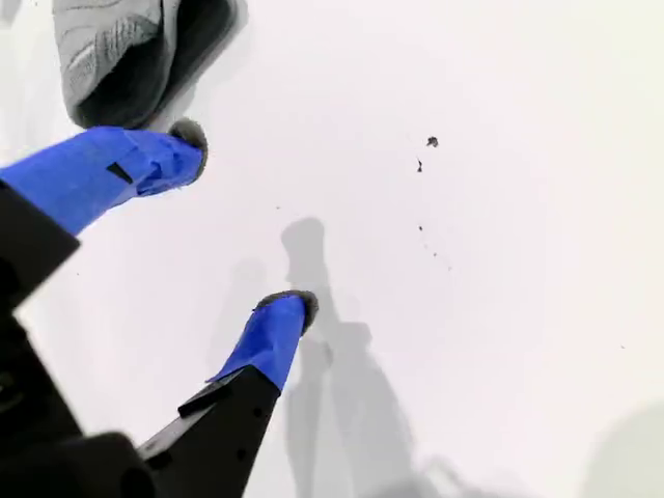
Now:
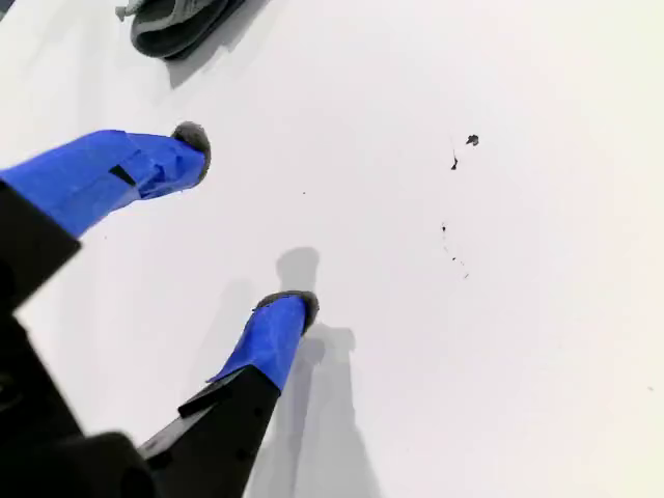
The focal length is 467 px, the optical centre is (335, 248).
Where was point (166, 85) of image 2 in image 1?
hidden
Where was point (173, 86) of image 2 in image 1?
hidden
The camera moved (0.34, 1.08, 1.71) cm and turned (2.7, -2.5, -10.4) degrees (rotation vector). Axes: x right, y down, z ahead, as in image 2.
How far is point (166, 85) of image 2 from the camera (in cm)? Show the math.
Same point in image 1: hidden, so can't triangulate
Depth by eye ≈ 23.5 cm
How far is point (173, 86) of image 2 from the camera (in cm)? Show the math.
Same point in image 1: hidden, so can't triangulate
Depth by eye ≈ 23.1 cm
